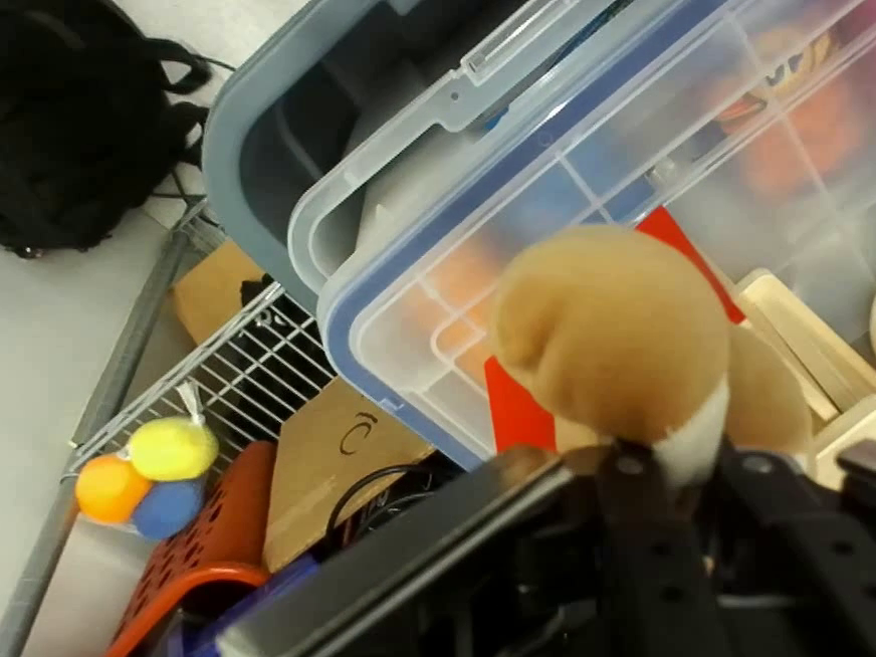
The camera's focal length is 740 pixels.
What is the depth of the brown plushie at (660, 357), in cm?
15.5
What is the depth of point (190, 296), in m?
1.102
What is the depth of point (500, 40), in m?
0.350
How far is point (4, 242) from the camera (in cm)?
97.0
